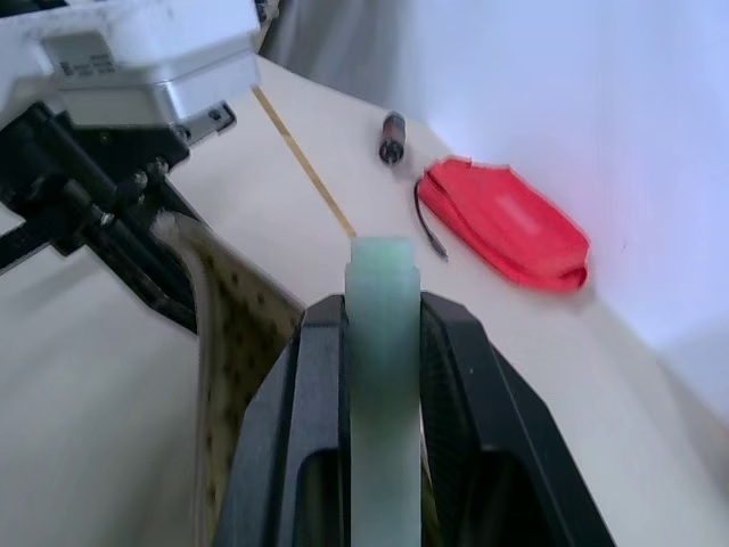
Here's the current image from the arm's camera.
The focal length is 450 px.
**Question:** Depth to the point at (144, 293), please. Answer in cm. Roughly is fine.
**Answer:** Roughly 18 cm from the viewpoint.

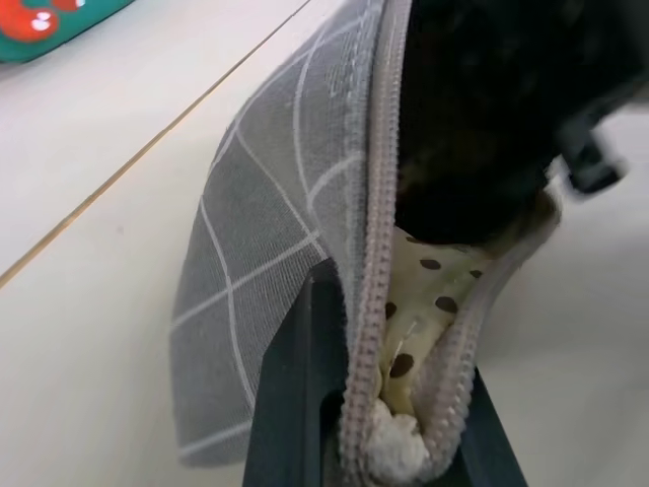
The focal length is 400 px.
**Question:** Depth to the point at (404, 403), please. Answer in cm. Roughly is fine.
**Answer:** Roughly 6 cm from the viewpoint.

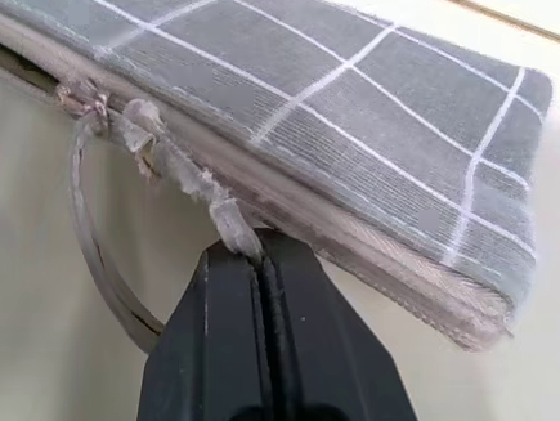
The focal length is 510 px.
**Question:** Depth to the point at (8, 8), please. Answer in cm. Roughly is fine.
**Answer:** Roughly 10 cm from the viewpoint.

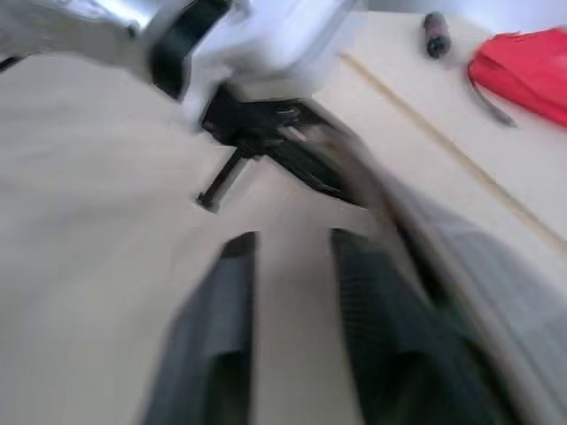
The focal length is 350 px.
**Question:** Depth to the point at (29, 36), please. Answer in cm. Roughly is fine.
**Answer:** Roughly 17 cm from the viewpoint.

